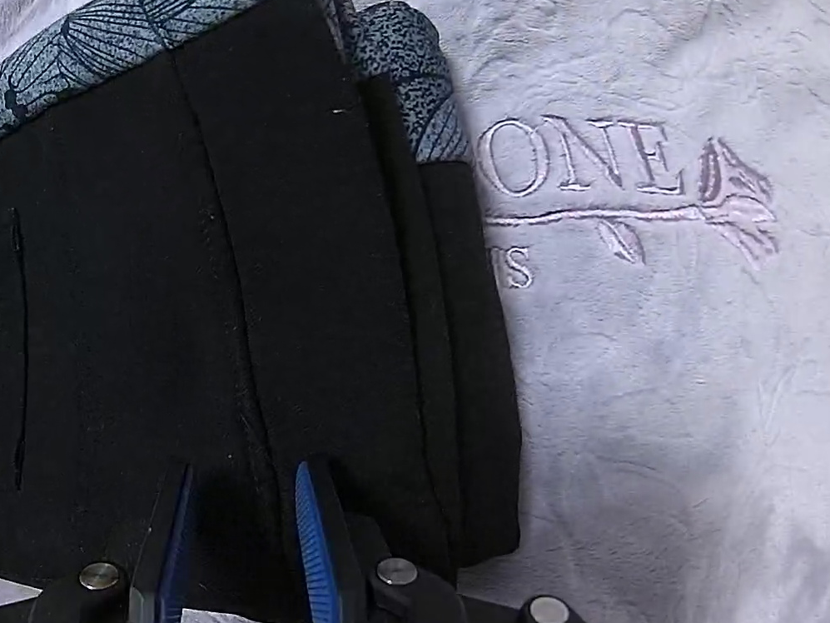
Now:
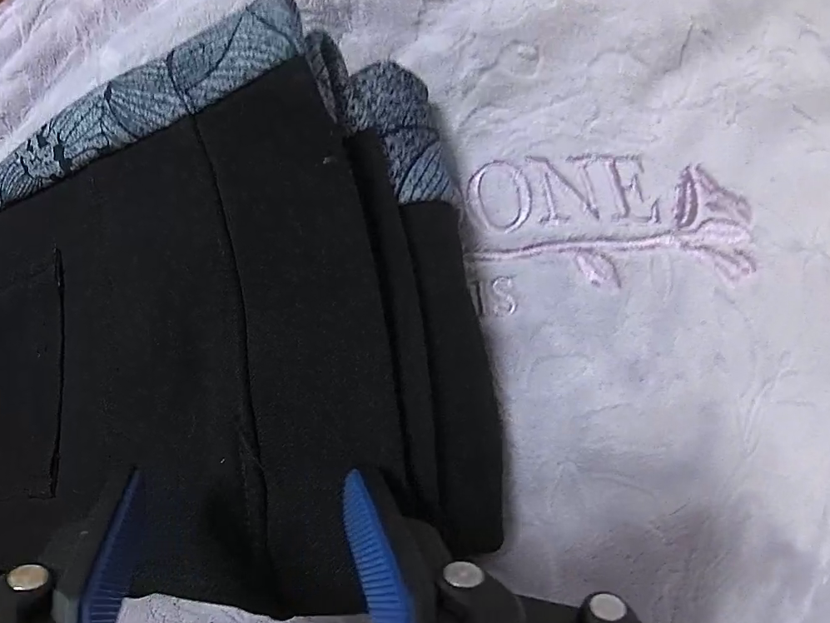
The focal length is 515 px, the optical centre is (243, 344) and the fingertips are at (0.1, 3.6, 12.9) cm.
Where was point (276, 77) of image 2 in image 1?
[275, 7]
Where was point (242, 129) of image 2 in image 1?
[232, 69]
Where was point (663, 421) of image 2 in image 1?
[687, 408]
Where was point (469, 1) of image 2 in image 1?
out of view
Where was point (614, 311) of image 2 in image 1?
[639, 286]
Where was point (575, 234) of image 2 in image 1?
[597, 201]
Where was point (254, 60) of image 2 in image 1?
out of view
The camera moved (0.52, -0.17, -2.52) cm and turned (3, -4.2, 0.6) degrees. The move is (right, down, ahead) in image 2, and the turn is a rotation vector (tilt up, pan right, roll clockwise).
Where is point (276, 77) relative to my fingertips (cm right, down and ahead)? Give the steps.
Match in image 1: (275, 7)
Lens distortion: too large to triangulate
Depth by eye ≈ 14.3 cm
Right of the camera ≈ 1.0 cm
Down from the camera ≈ -8.2 cm
From the fingertips = (right, down, depth) - fingertips = (1.0, -8.2, 14.3) - (0.1, 3.6, 12.9) = (0.9, -11.8, 1.4) cm
Is that point where the fingertips would close? no
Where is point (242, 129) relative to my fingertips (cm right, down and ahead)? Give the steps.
Match in image 1: (232, 69)
Lens distortion: too large to triangulate
Depth by eye ≈ 15.2 cm
Right of the camera ≈ 0.0 cm
Down from the camera ≈ -6.8 cm
From the fingertips = (right, down, depth) - fingertips = (0.0, -6.8, 15.2) - (0.1, 3.6, 12.9) = (-0.1, -10.4, 2.3) cm
Is that point where the fingertips would close? no
